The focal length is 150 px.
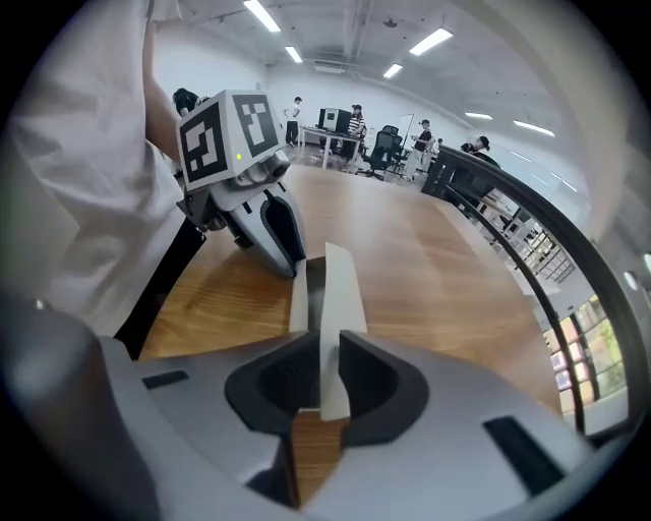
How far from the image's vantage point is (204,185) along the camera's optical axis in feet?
0.309

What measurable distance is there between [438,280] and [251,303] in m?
0.302

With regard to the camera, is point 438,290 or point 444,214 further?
point 444,214

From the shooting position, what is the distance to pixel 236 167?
0.296ft

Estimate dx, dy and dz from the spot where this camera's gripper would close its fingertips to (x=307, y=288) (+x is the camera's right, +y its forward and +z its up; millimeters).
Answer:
(-19, 67, 17)

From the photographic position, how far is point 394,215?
38.8cm

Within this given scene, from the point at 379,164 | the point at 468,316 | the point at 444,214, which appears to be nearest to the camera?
the point at 468,316

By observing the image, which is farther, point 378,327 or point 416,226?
point 416,226

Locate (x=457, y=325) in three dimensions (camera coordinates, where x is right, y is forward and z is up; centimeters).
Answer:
(19.5, 18.4, -10.5)

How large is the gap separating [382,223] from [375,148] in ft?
10.064

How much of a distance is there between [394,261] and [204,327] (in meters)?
0.290

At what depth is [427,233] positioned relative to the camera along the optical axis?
35.7 cm

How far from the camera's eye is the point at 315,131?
8.820 ft

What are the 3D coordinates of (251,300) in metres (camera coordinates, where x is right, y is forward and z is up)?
(-0.093, 0.167, -0.052)

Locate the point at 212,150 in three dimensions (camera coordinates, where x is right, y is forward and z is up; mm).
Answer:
(-86, 81, 78)

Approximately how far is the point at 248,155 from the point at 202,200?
5.7 cm

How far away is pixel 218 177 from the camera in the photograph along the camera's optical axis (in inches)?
3.56

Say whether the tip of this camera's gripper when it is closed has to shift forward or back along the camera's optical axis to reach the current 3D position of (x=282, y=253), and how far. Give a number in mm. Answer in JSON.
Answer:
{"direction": "forward", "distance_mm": 62}

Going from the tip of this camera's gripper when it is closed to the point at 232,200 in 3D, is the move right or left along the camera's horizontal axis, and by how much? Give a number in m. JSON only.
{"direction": "left", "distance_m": 0.080}

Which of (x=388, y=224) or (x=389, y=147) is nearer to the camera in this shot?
(x=388, y=224)

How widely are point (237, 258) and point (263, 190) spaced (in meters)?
0.108

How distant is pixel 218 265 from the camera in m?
0.191

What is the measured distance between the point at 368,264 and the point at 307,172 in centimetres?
44.9

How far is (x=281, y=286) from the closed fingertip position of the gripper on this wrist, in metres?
0.100

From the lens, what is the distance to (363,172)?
3191mm

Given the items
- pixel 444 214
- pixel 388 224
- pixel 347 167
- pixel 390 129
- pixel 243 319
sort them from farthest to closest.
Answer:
pixel 347 167 → pixel 390 129 → pixel 444 214 → pixel 388 224 → pixel 243 319

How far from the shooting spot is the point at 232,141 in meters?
0.082
